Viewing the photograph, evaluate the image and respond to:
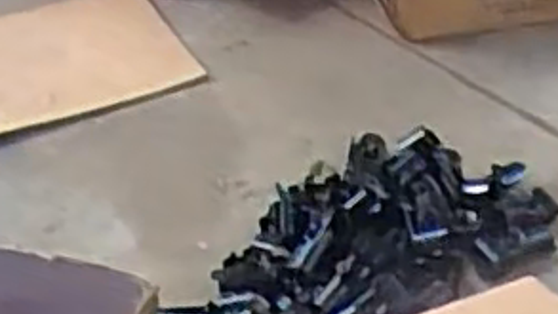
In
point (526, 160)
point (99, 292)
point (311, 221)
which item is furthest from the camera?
point (526, 160)

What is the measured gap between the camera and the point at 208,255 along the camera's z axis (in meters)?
1.10

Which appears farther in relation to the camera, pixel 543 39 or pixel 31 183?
pixel 543 39

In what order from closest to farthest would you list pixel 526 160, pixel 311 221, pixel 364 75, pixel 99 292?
pixel 99 292
pixel 311 221
pixel 526 160
pixel 364 75

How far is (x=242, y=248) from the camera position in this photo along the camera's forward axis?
1.10 metres

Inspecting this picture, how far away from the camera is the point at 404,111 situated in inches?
49.54

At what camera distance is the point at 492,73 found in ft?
4.36

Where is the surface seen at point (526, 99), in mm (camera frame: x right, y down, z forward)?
(279, -64, 1290)

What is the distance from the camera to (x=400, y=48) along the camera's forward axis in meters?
1.39

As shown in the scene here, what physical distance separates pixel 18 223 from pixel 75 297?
0.699 ft

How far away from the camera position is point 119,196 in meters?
1.20

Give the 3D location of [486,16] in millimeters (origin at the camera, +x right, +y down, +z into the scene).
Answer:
(252, -171, 1399)

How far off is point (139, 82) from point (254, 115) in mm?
180

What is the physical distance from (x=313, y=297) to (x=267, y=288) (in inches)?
1.85

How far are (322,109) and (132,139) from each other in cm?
21.5

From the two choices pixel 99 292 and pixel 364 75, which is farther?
pixel 364 75

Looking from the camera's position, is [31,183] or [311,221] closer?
[311,221]

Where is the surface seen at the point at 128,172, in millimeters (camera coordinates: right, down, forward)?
(-160, 16, 1230)

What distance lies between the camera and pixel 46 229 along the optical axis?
1165 millimetres

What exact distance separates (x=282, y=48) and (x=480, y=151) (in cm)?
33.3

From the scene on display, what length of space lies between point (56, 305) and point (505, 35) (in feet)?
2.19

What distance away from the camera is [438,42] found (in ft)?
4.55

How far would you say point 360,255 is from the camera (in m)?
1.03
